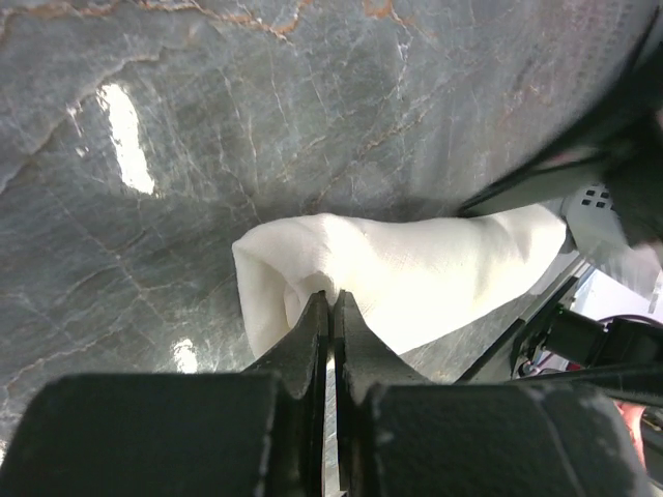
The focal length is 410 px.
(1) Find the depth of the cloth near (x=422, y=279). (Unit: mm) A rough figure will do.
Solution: Looks like 187mm.
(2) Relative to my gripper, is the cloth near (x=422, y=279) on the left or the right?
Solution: I'm going with right.
